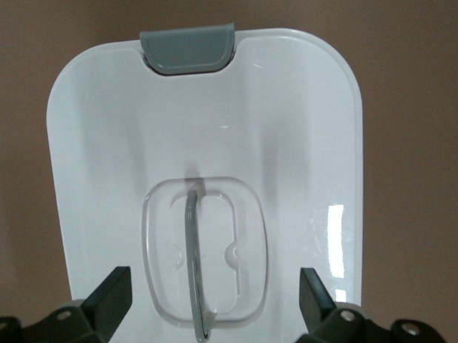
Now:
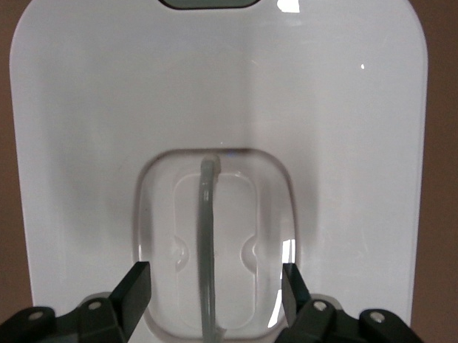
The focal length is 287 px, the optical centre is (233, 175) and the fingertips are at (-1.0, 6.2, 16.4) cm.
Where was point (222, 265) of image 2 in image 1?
[210, 265]
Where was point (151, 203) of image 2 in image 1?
[154, 219]
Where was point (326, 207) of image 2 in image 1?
[287, 219]
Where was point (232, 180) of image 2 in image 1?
[214, 200]
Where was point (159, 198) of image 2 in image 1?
[160, 215]
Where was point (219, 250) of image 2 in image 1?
[206, 254]
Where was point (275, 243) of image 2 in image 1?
[251, 247]
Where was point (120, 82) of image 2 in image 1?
[126, 131]
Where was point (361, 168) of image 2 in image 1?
[312, 189]
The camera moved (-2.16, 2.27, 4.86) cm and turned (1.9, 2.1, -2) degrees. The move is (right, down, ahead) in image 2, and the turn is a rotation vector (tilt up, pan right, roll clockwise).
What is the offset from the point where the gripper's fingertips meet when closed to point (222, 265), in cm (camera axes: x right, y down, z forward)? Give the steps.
Match in image 1: (210, 265)
Lens distortion: small
With the camera's turn undone = (210, 265) rotated by (-1.9, -2.1, 2) degrees = (196, 275)
Parallax in x = 196 - 222 = -26 px
Pixels from centre = 196 - 233 = -37 px
Depth = (focal length × move right - pixels from centre × move ahead) / parallax = (287 × (-2.16) - (-37) × 4.86) / (-26) = (-619.92 - (-179.82)) / (-26) = -440.1 / (-26) = 16.9 cm
Right of the camera = (x - centre x) × depth / focal length = (222 - 233) × 16.9 / 287 = -0.6 cm
Down from the camera = (y - centre y) × depth / focal length = (265 - 175) × 16.9 / 287 = 5.3 cm
From the fingertips = (right, down, depth) - fingertips = (-0.6, 5.3, 16.9) - (-1.0, 6.2, 16.4) = (0.4, -0.9, 0.5) cm
Is that point where the fingertips would close? maybe
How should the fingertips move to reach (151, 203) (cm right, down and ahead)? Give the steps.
Match in image 1: (154, 219)
Lens distortion: small
With the camera's turn undone = (154, 219) rotated by (-1.9, -2.1, 2) degrees = (140, 226)
Parallax in y = 226 - 203 = 23 px
Pixels from centre = 226 - 175 = 51 px
Depth = (focal length × move down - pixels from centre × move ahead) / parallax = (287 × 2.27 - 51 × 4.86) / 23 = (651.49 - 247.86) / 23 = 403.63 / 23 = 17.5 cm
Right of the camera = (x - centre x) × depth / focal length = (151 - 233) × 17.5 / 287 = -5.0 cm
Down from the camera = (y - centre y) × depth / focal length = (203 - 175) × 17.5 / 287 = 1.7 cm
From the fingertips = (right, down, depth) - fingertips = (-5.0, 1.7, 17.5) - (-1.0, 6.2, 16.4) = (-4.0, -4.5, 1.1) cm
Is that point where the fingertips would close? no
